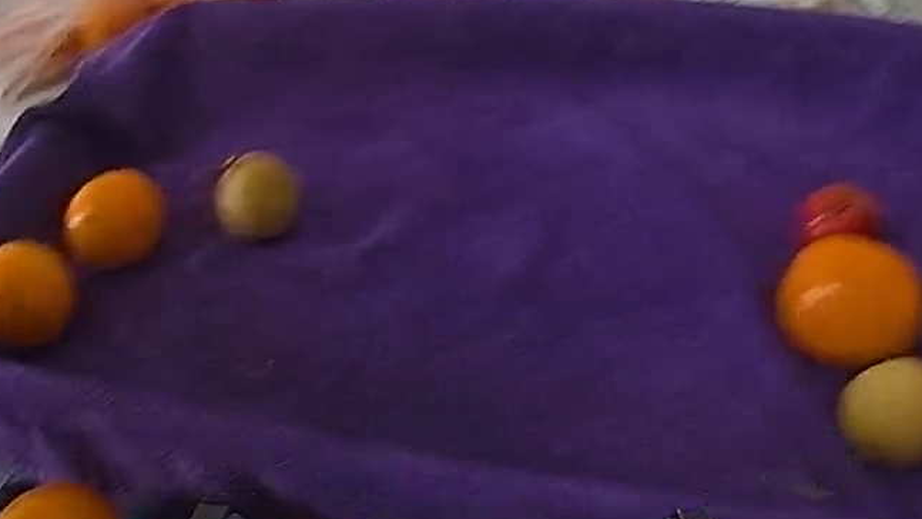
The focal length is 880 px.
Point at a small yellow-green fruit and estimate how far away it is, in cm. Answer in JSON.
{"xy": [254, 190], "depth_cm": 26.1}
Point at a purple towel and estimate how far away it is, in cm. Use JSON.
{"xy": [503, 129], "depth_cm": 30.0}
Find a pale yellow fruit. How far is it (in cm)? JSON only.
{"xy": [898, 412], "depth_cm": 17.4}
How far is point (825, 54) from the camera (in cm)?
27.5
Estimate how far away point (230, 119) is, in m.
0.33
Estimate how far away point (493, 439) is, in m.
0.21
